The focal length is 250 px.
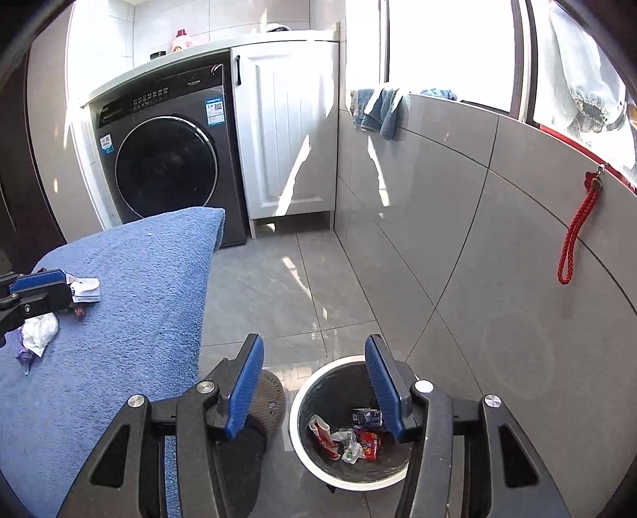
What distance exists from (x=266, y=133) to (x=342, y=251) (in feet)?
1.98

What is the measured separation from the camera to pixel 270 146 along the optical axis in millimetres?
865

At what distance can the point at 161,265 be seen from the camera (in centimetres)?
30.7

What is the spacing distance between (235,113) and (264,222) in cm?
57.5

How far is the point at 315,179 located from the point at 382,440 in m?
0.98

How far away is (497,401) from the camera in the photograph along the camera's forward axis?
0.06 meters

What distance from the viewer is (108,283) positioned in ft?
0.92

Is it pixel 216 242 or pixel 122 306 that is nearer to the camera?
pixel 122 306

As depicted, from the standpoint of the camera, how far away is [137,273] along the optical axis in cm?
29.6

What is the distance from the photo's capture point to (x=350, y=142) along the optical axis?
766 millimetres

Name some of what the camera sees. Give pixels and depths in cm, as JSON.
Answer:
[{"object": "brown slipper", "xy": [270, 394], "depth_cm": 56.6}, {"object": "bin", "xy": [294, 418], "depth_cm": 34.4}]

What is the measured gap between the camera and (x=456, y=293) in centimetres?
38.7

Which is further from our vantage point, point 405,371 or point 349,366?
point 349,366

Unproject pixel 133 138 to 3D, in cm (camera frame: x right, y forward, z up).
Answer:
(-69.9, 63.9, 53.7)

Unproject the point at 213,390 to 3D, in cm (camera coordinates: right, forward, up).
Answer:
(-3.5, 7.3, -3.9)

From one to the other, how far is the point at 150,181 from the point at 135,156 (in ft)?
0.43

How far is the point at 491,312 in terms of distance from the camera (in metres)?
0.30
